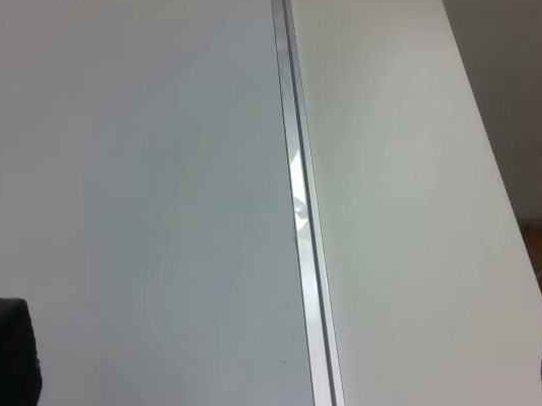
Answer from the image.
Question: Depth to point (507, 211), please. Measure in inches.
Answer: Somewhere near 17.7 inches.

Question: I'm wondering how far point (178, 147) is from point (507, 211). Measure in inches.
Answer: ~9.7 inches

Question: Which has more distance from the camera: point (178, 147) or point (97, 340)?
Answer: Point (178, 147) is the farther one.

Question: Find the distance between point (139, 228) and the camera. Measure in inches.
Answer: It's about 16.2 inches away.

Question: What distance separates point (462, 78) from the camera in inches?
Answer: I'd estimate 21.2 inches.

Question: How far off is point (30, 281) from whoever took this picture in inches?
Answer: 14.9 inches, roughly.

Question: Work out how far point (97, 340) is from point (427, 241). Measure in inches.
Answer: 8.8 inches

